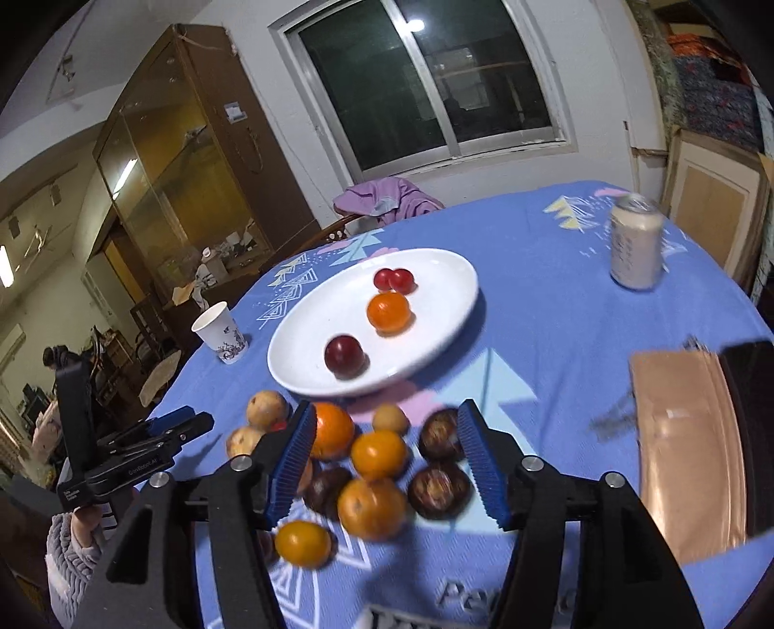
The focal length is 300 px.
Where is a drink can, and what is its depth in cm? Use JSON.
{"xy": [627, 247], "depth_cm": 21.3}
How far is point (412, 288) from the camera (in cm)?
37.9
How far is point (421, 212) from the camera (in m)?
0.94
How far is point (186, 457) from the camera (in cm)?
28.9
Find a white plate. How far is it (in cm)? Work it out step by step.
Pixel: (441, 300)
Endpoints: (271, 375), (476, 273)
Size in pixels = √((476 - 271)² + (375 - 273)²) = 229 px
Real size ≈ 24.3 cm
Depth = focal length × real size / size in pixels = 300 × 24.3 / 229 = 31.8 cm
